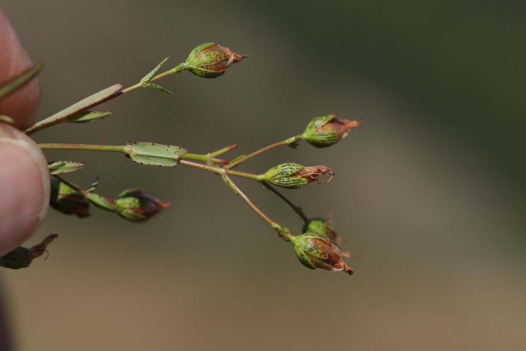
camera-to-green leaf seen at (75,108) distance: 0.09 metres
